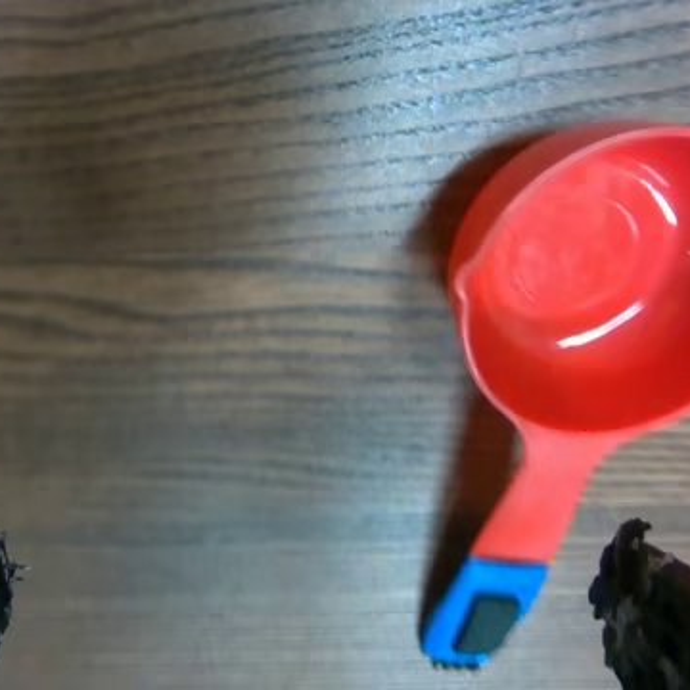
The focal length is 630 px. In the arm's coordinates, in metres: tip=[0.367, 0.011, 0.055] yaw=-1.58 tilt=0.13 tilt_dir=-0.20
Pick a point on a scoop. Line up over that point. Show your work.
Scoop: pixel (631, 240)
Where the gripper would land: (303, 396)
Error right in the picture ≈ 0.072 m
Error up in the picture ≈ 0.042 m
Picture right, in the arm's axes = (cos(yaw), sin(yaw)) = (cos(-1.58), sin(-1.58)) = (-0.009, -1.000)
Picture up, in the arm's axes = (-sin(yaw), cos(yaw)) = (1.000, -0.009)
Move = error right × picture right + error up × picture up = 0.072 × (-0.009, -1.000) + 0.042 × (1.000, -0.009) = (0.041, -0.072) m
Goal = tip + move = (0.367, 0.011) + (0.041, -0.072) = (0.408, -0.061) m
Distance to move = √(0.041² + (-0.072)²) = 0.083 m
Already lined up (within 0.02 m)? 0.083 ≥ 0.02, so no
